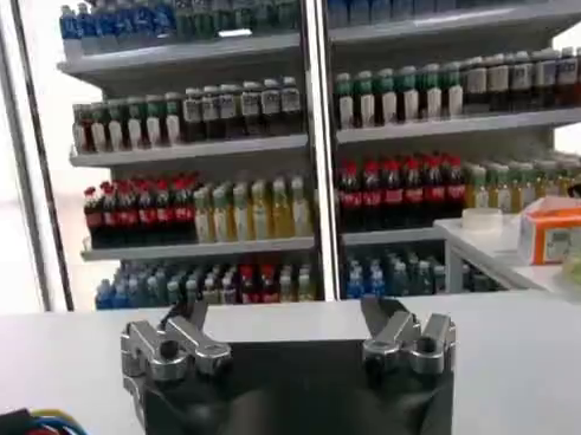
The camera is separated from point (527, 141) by 1.6 m.
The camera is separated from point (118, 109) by 1.4 m.
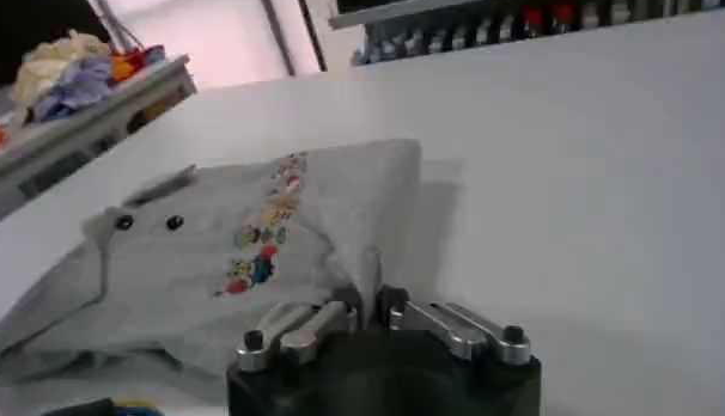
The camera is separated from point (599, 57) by 0.4 m.
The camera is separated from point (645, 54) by 0.4 m.
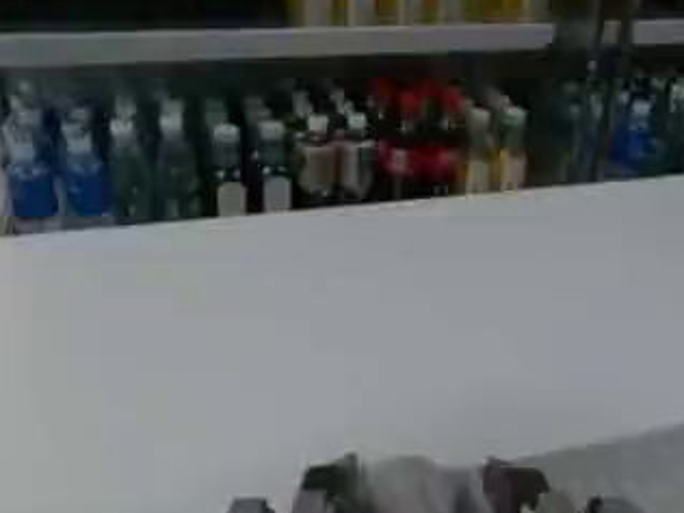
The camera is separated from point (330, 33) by 1.1 m.
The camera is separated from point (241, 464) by 0.2 m.
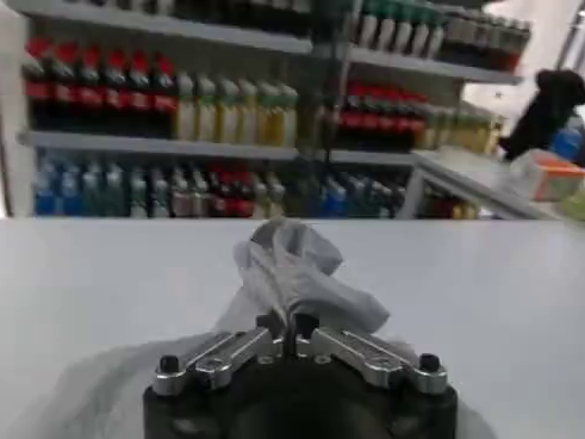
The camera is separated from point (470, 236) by 0.7 m.
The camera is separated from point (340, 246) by 0.6 m.
